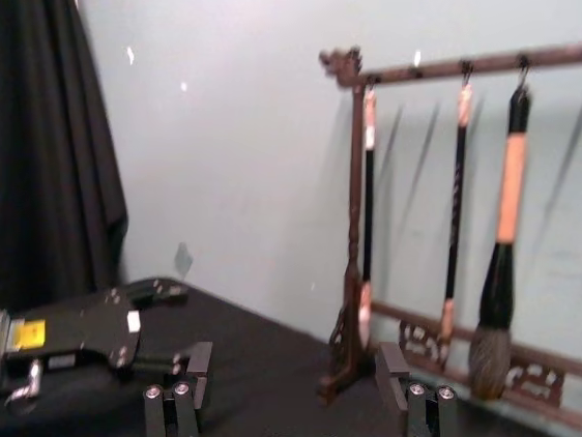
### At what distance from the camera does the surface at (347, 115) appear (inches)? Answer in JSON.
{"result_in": 19.3}

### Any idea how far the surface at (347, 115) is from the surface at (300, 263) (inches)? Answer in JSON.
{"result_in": 8.5}

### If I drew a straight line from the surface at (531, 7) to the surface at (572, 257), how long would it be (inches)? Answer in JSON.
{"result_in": 8.4}

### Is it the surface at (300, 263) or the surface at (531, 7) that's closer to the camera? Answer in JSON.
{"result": "surface at (531, 7)"}

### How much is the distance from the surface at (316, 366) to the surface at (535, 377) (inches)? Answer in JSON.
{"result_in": 9.5}

